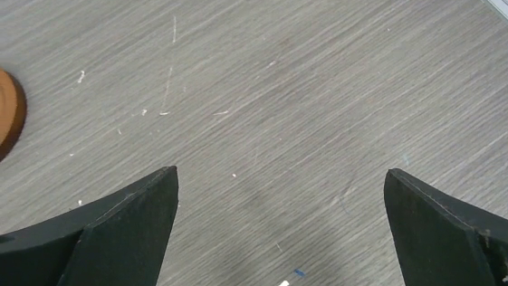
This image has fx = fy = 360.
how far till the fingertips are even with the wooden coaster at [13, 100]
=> 0.130 meters
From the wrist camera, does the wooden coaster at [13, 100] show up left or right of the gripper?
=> left
